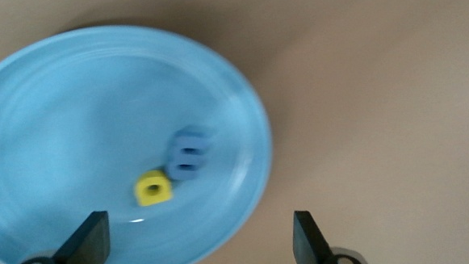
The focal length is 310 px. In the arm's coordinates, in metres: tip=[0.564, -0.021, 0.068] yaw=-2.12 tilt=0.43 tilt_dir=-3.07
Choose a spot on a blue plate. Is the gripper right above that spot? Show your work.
Blue plate: at (82, 111)
Going straight down, the gripper lands at: (182, 148)
Gap right in the image ≈ -0.061 m
Gap up in the image ≈ 0.037 m
Image right, in the arm's axes = (cos(yaw), sin(yaw)) = (cos(-2.12), sin(-2.12)) = (-0.522, -0.853)
Image up, in the arm's axes = (-sin(yaw), cos(yaw)) = (0.853, -0.522)
Move = gap right · image right + gap up · image up = -0.061 · (-0.522, -0.853) + 0.037 · (0.853, -0.522) = (0.063, 0.033) m
Goal = tip + move = (0.564, -0.021) + (0.063, 0.033) = (0.627, 0.012) m
Distance to move = √(0.063² + 0.033²) = 0.071 m
Lined up (within 0.02 m)? 0.071 ≥ 0.02, so no
